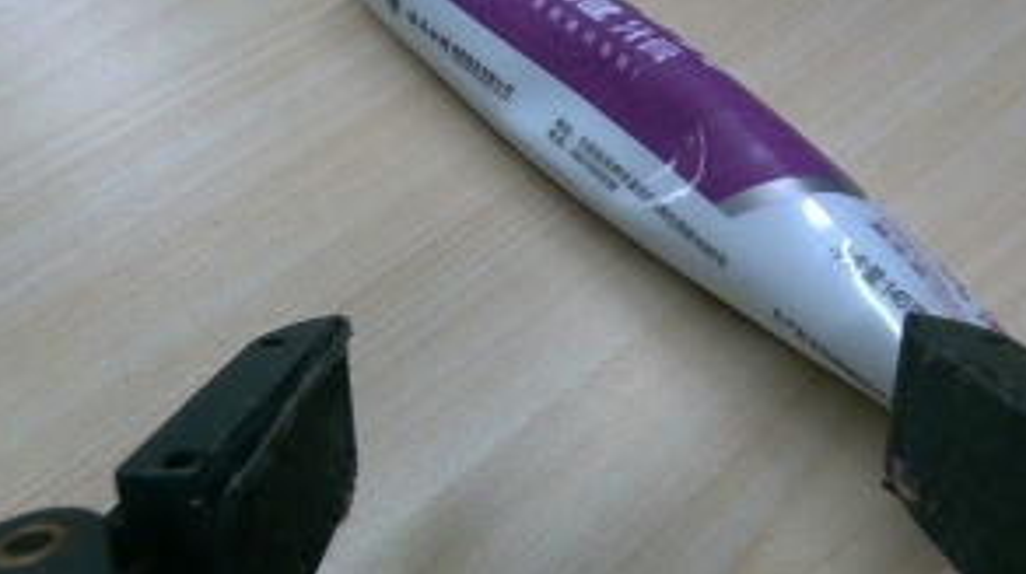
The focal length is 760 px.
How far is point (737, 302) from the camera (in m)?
0.135
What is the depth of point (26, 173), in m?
0.163
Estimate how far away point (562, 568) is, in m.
0.121
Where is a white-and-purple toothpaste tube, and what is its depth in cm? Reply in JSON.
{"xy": [653, 138], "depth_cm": 13.8}
